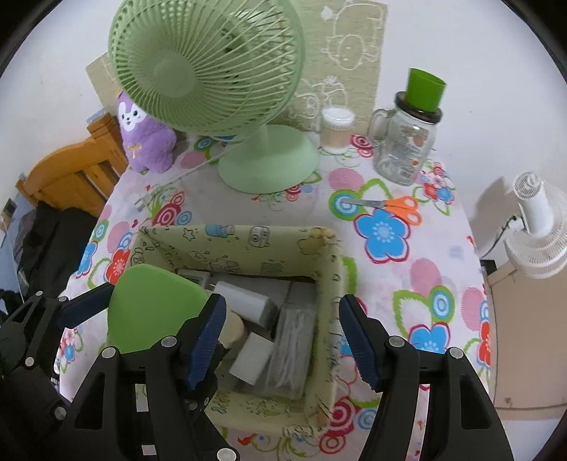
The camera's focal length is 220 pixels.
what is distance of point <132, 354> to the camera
0.066 metres.
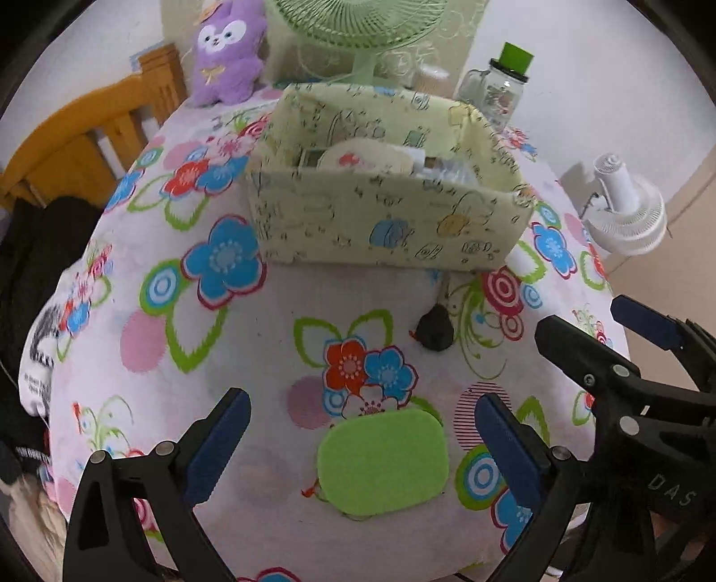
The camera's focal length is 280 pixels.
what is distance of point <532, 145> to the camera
0.407 metres.
